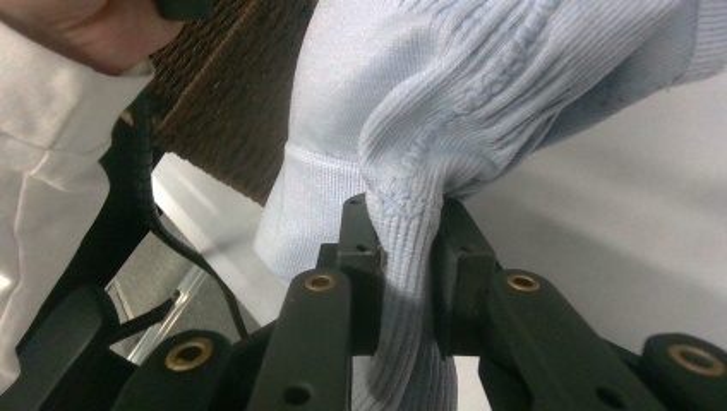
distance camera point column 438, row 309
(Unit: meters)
Maybe 0.082m.
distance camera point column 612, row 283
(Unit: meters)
Maybe 0.189m.
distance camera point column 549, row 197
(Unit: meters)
Maybe 0.220m.
